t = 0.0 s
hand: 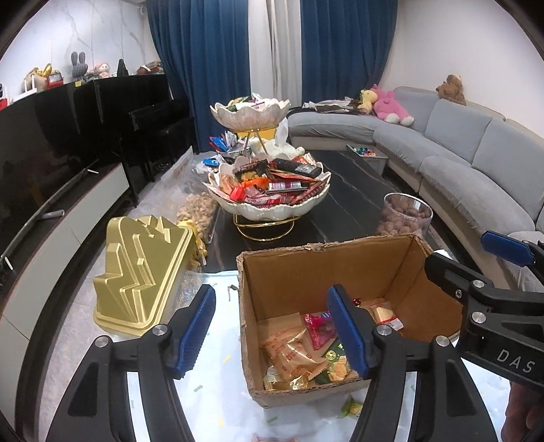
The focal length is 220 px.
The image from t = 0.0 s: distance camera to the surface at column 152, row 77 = 66 in.
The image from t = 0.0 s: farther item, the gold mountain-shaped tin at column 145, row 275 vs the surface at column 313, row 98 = The surface at column 313, row 98.
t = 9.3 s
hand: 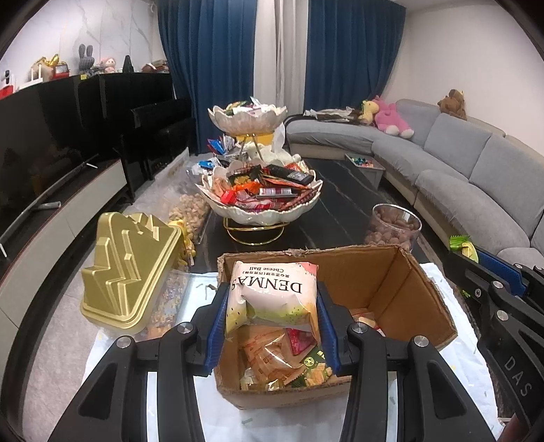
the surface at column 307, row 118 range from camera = 76 in.
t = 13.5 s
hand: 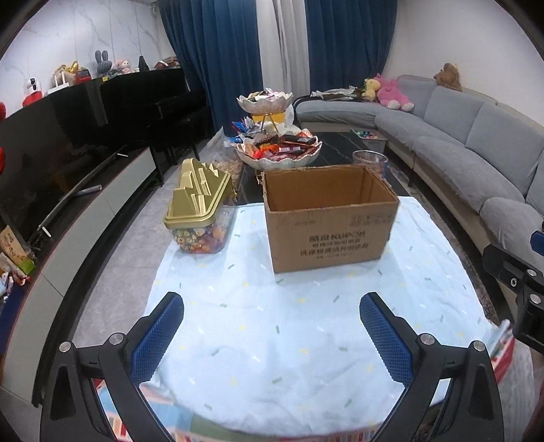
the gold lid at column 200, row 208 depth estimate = 17 in.
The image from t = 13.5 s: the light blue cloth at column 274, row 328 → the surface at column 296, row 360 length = 3 in.
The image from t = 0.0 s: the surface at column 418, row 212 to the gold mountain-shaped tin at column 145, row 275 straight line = 18 in.
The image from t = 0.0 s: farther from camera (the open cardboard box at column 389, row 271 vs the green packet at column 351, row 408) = The open cardboard box.
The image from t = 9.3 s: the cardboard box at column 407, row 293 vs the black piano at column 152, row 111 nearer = The cardboard box.
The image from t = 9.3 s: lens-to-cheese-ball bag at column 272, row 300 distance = 4 in.
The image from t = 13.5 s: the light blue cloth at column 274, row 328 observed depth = 13 in.
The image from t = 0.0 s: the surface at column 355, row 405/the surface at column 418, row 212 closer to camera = The surface at column 355, row 405.
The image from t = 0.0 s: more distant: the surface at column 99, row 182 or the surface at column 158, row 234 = The surface at column 99, row 182.
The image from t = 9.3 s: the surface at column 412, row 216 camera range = 13 in.
